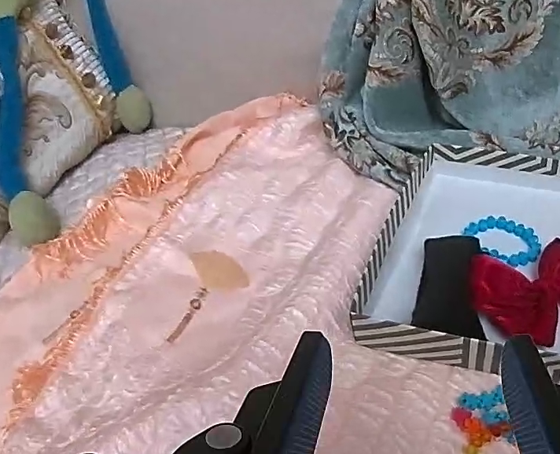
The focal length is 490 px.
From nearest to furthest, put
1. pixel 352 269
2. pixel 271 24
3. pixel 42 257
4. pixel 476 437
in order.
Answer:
pixel 476 437 < pixel 352 269 < pixel 42 257 < pixel 271 24

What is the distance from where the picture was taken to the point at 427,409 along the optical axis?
278mm

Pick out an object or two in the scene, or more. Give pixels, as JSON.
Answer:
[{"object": "rainbow bracelet", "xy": [484, 438]}]

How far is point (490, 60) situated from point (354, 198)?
0.717ft

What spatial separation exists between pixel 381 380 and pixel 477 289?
91 mm

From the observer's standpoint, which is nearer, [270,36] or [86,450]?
[86,450]

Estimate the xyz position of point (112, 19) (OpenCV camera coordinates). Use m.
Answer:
(-0.304, -0.342, 0.741)

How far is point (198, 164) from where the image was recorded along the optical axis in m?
0.593

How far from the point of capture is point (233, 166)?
54.0 centimetres

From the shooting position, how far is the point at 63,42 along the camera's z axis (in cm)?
70.5

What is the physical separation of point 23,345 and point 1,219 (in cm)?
23.1

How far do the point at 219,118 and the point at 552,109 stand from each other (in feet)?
1.376

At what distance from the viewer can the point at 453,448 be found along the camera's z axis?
25.3 centimetres

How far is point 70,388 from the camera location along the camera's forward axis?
353 mm

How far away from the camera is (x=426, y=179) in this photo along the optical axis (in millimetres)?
450

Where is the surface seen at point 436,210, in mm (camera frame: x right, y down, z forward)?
(144, -15, 430)

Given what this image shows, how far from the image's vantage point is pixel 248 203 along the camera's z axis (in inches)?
19.41

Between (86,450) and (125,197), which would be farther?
(125,197)
